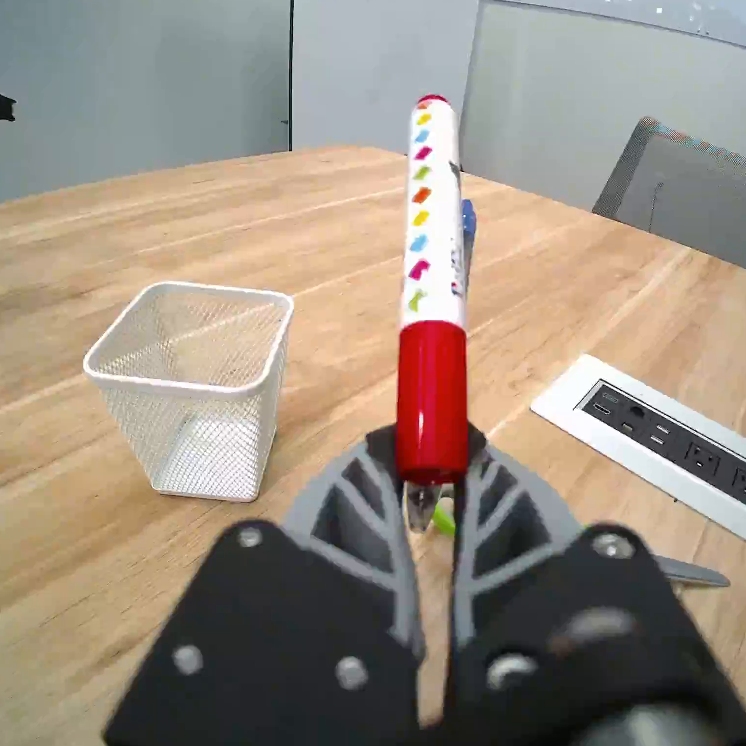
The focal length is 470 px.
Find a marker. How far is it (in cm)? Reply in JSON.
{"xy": [432, 429], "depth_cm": 10.0}
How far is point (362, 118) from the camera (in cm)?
235.8
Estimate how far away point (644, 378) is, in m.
0.47
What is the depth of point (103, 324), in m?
0.42
